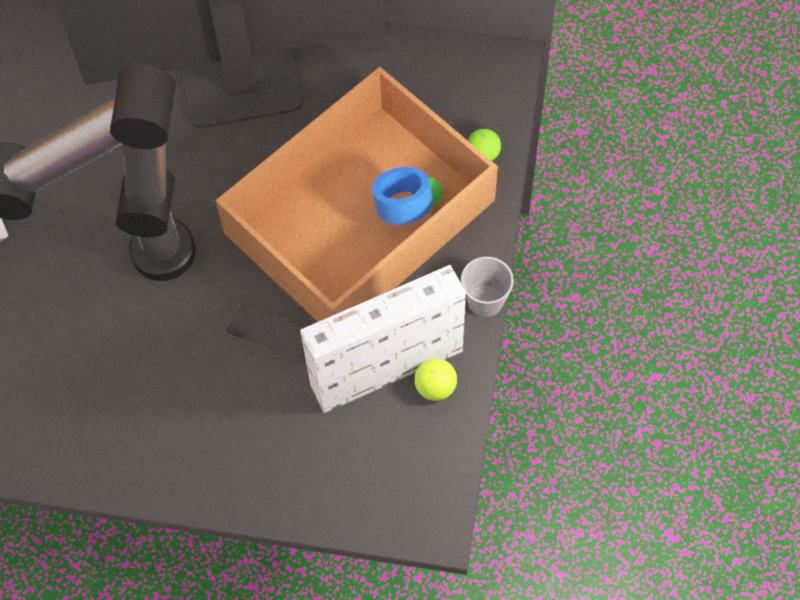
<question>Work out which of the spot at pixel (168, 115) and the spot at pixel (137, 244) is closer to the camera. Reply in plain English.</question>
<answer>The spot at pixel (168, 115), it seems.</answer>
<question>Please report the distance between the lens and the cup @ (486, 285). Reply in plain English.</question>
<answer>262 cm.</answer>
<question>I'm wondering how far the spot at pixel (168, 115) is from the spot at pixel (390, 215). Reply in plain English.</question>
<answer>About 51 cm.</answer>
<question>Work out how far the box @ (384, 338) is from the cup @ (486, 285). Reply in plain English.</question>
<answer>That's roughly 32 cm.</answer>
